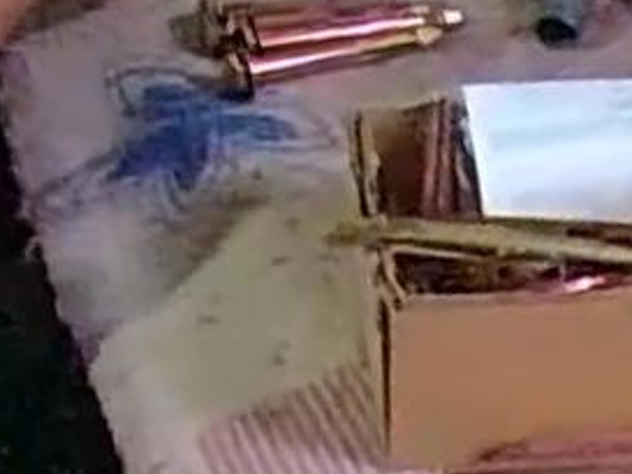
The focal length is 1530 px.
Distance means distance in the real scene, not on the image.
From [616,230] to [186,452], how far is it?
173mm

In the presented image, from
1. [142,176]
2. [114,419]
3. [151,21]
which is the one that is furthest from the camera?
[151,21]

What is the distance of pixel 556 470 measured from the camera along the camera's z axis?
500 millimetres

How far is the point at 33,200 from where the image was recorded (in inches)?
27.62

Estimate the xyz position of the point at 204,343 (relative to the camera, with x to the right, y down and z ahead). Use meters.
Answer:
(-0.044, 0.042, 0.610)

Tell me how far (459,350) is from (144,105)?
0.28 meters

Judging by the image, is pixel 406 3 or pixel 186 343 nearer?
pixel 186 343

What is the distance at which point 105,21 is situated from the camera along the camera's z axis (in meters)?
0.75

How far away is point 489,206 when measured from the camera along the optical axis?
0.54m

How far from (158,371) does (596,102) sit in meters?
0.20

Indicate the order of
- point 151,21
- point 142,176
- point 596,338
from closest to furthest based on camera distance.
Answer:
point 596,338
point 142,176
point 151,21

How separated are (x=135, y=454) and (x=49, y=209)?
0.563ft

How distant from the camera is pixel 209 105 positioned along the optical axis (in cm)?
70.8

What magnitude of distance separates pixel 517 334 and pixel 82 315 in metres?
0.22

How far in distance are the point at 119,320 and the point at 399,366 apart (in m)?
0.17

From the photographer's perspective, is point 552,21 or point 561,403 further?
point 552,21

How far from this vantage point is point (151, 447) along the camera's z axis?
56.6cm

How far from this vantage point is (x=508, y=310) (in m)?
0.49

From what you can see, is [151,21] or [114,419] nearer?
[114,419]

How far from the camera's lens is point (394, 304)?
49.2 centimetres

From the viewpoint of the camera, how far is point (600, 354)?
502 millimetres

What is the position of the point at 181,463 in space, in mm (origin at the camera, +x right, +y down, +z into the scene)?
(-48, 81, 551)

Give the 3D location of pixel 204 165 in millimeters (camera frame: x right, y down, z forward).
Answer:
(-48, -31, 665)
